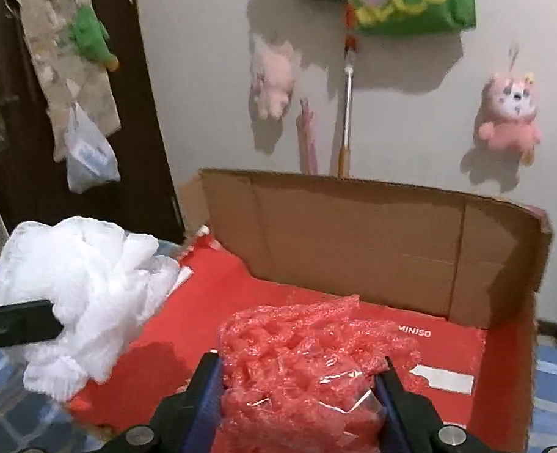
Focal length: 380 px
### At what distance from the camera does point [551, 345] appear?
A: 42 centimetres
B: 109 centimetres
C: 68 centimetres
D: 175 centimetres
B

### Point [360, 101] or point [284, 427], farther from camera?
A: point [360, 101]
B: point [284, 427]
A

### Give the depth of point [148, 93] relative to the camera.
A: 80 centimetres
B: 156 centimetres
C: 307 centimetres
B

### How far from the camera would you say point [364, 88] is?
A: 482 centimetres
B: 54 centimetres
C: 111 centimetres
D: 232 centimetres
C

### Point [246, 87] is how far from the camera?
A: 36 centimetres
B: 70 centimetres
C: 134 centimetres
C

